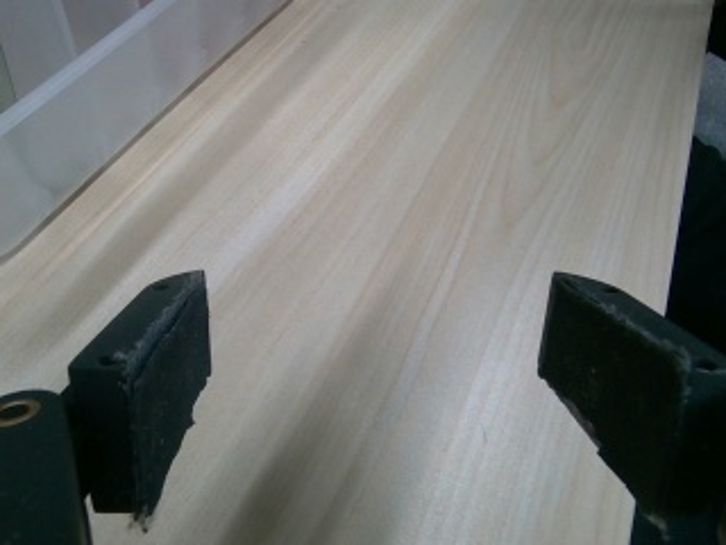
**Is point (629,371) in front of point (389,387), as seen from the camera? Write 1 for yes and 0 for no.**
1

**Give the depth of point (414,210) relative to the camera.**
190 millimetres

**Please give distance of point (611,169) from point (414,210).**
103 millimetres

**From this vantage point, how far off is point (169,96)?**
168 millimetres

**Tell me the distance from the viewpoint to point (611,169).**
229 millimetres

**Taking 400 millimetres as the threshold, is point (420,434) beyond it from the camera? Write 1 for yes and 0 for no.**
0

